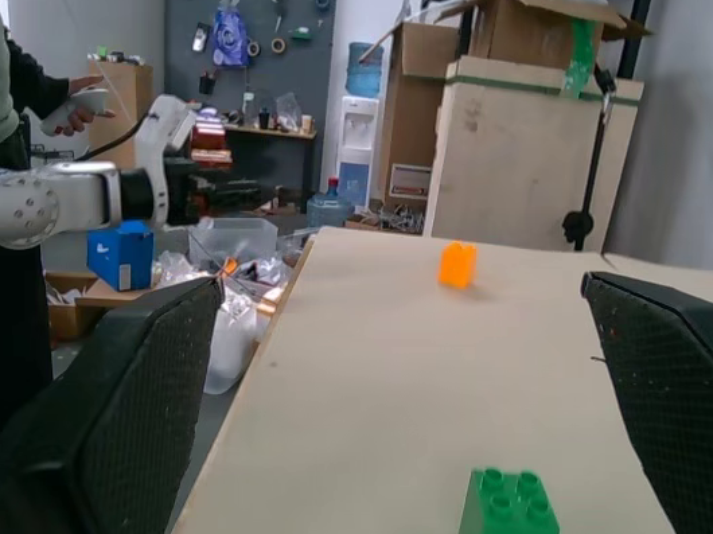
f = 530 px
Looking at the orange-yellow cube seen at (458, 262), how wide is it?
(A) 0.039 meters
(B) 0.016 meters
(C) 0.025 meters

A

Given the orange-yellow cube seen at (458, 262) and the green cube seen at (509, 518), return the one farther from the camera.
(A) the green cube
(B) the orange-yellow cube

B

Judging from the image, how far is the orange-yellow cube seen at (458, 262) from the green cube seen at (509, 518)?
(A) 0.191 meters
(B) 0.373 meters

B

